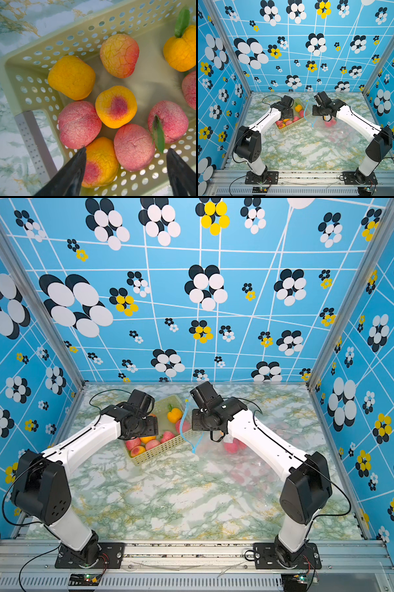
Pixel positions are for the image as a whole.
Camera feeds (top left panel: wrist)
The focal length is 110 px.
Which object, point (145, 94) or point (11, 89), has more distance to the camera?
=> Point (145, 94)
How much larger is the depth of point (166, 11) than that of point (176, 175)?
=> 3.6 inches
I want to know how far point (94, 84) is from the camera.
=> 8.5 inches
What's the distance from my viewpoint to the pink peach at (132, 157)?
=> 6.1 inches
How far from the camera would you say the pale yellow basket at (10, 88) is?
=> 6.1 inches
